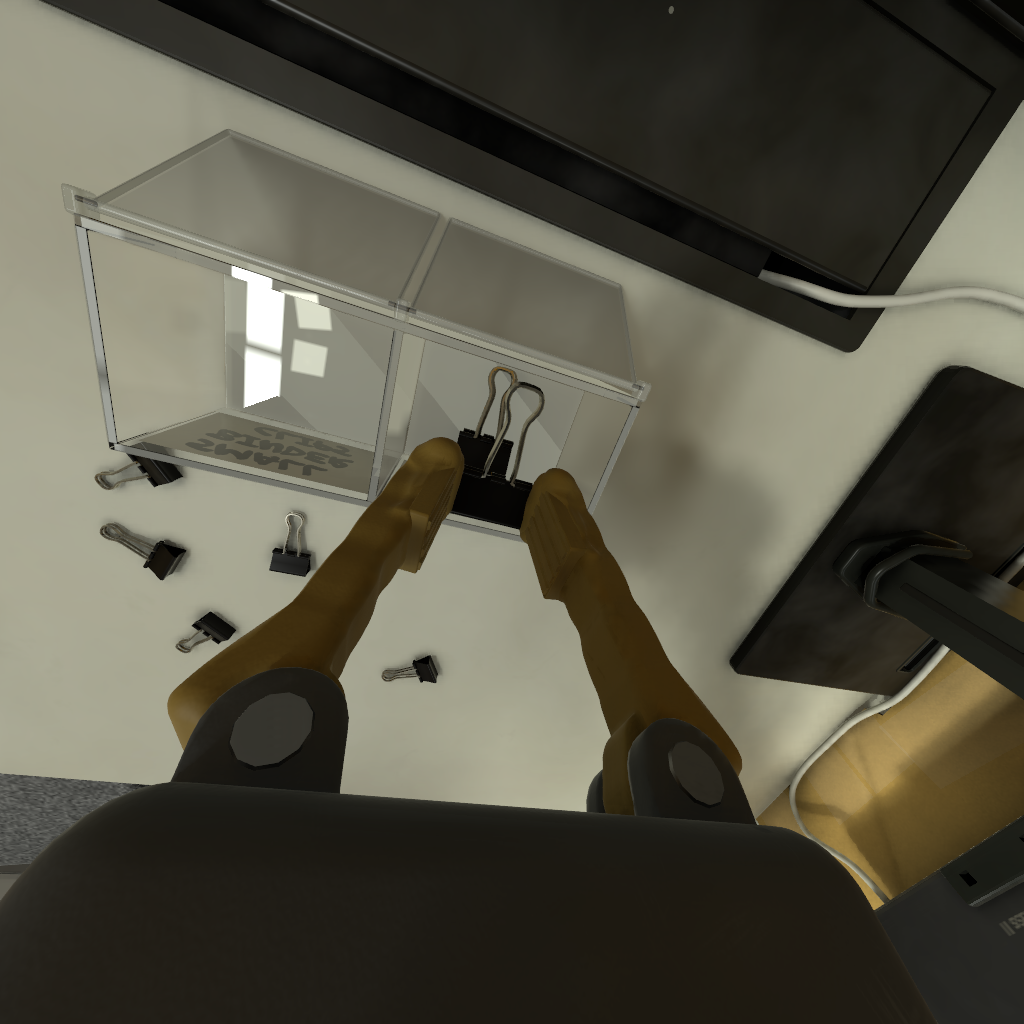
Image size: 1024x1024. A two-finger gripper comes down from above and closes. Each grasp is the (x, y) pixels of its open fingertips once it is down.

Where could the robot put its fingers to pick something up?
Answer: [[366, 419], [432, 411]]

